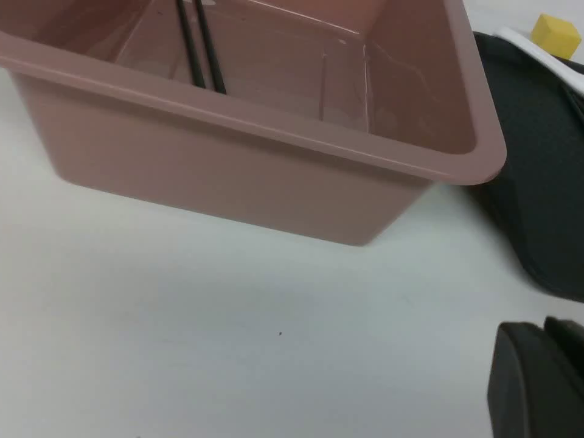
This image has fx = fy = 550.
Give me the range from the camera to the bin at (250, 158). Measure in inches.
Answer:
9.0 inches
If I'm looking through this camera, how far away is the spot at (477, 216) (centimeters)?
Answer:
34.1 centimeters
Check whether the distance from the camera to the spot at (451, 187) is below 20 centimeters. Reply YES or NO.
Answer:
NO
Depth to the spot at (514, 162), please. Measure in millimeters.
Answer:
374 millimeters
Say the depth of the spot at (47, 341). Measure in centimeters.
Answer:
21.7 centimeters
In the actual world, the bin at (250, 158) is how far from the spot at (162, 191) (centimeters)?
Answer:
5.8 centimeters
